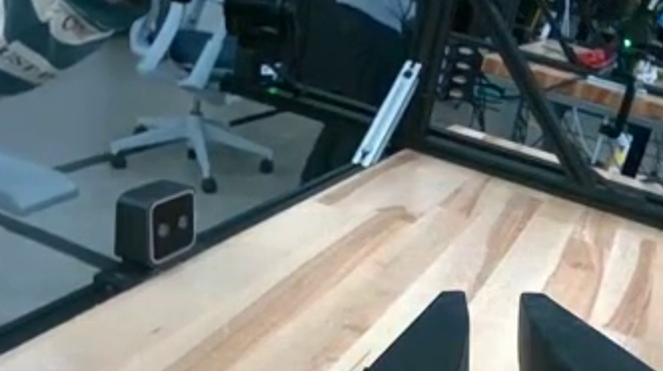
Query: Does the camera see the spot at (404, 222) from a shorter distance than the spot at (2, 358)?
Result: nope
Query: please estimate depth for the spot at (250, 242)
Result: roughly 51.8 cm
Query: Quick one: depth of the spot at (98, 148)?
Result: roughly 288.4 cm
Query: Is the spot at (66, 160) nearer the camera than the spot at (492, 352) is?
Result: nope
